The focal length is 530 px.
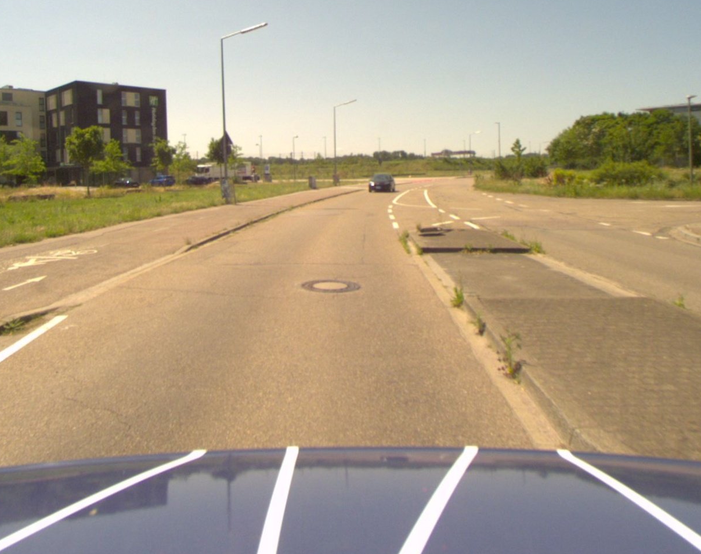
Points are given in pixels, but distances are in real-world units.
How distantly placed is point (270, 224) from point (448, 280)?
9782mm

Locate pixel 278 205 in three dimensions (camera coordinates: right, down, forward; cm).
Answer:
(-362, -350, 2522)

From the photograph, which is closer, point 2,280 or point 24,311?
point 24,311

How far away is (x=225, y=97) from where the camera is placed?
24608 millimetres

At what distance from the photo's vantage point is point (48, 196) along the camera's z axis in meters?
32.9

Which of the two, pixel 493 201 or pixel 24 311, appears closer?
pixel 24 311

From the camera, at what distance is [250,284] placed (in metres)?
7.82

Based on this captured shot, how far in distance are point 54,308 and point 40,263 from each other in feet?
11.5

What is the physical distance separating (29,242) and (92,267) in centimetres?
348

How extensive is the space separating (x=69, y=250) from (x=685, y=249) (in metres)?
13.2

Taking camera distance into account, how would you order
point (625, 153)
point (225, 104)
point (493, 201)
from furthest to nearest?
point (625, 153)
point (493, 201)
point (225, 104)

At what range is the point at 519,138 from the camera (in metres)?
74.1

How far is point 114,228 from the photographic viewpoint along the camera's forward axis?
1520 centimetres

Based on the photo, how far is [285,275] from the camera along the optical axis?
349 inches

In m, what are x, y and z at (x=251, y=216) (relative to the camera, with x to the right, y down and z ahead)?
(-3.79, -2.29, 19.47)

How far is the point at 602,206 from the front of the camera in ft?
83.5

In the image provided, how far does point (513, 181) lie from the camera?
143ft

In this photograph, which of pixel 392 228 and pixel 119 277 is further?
pixel 392 228

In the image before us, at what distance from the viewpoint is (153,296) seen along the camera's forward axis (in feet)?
23.4

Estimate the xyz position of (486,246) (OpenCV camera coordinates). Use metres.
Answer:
(2.76, -0.70, 11.45)

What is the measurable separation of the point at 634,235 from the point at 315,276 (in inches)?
387

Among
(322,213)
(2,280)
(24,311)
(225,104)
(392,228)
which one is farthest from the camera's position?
(225,104)

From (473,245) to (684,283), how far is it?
3867 mm
